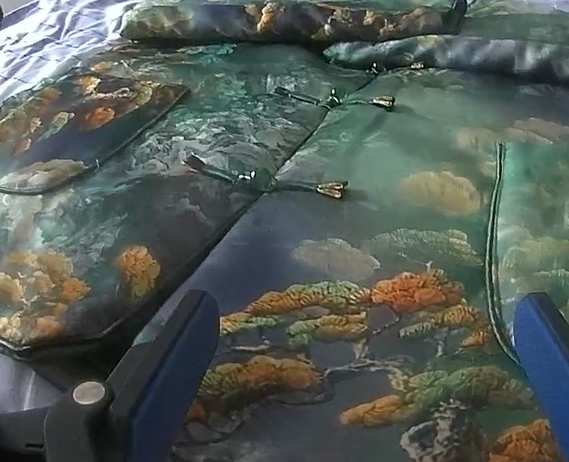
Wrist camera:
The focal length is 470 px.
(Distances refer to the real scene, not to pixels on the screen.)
Question: Work out how far pixel <290, 198> is from pixel <493, 116>.
Answer: roughly 129 mm

Question: What depth does the camera see pixel <549, 109> at?
Answer: roughly 237 mm

Question: Range to pixel <405, 152>?
Answer: roughly 214 mm

Question: Quick one: depth of pixel <523, 160>?
Answer: roughly 195 mm

